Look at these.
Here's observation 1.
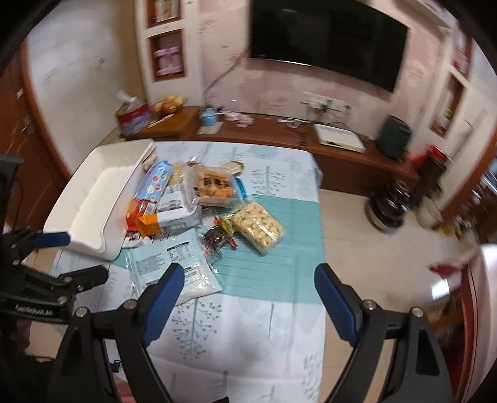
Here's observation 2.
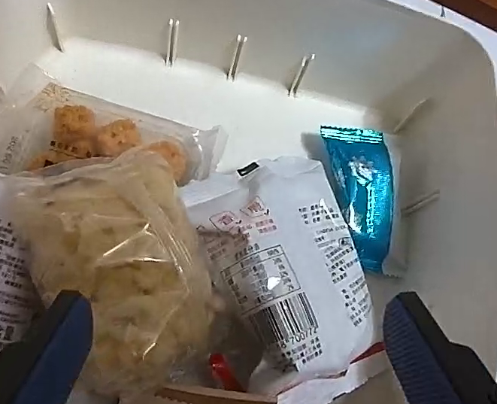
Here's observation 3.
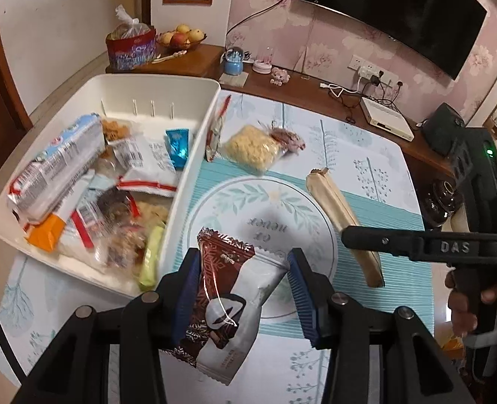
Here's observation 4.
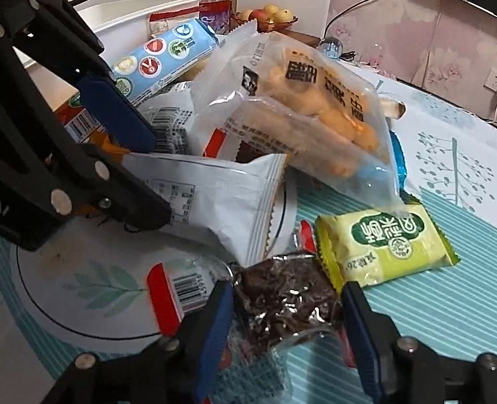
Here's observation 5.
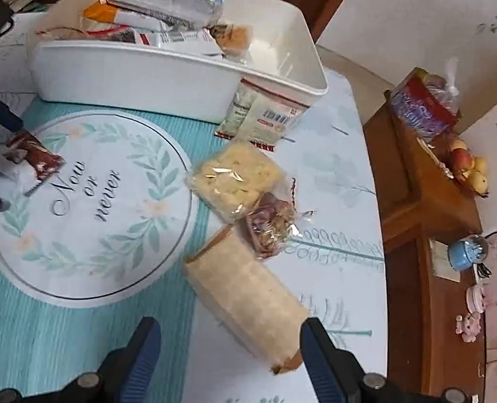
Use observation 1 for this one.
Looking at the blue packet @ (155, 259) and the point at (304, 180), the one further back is the point at (304, 180).
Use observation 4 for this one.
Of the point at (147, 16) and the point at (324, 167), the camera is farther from the point at (147, 16).
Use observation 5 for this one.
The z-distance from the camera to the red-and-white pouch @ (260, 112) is 277 mm.
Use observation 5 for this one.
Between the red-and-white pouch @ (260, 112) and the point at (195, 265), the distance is 156 mm.
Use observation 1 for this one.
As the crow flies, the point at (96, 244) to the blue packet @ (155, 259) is 201 mm.
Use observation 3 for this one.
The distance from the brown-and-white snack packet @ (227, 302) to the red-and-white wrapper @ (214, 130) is 242 mm.
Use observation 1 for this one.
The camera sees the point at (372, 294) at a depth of 900 mm.
